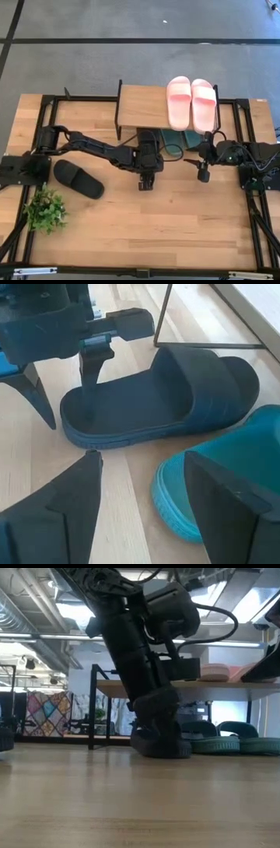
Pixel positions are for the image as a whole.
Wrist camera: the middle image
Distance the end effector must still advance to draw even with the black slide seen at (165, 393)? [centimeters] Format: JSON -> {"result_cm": 18.8}
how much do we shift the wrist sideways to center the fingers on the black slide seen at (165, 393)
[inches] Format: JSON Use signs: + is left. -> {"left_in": -1.5}
